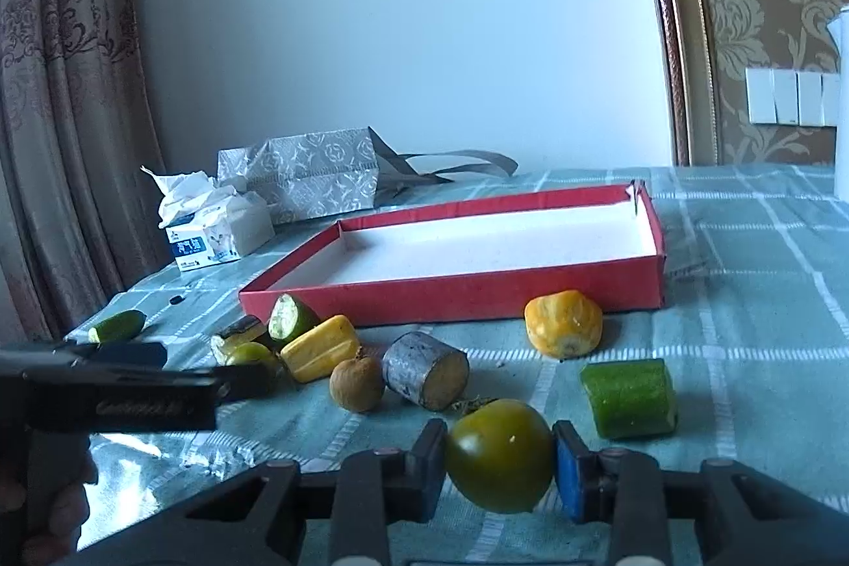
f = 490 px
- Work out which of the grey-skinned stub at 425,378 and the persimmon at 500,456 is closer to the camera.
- The persimmon is nearer.
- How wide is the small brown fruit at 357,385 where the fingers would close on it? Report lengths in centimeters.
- That'd be about 3.0 cm.
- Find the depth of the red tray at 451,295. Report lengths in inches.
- Close to 11.8 in.
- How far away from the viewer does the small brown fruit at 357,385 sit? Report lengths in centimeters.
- The camera is 23.2 cm from the small brown fruit at 357,385.
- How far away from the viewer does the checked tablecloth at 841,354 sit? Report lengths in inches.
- About 8.3 in from the camera.
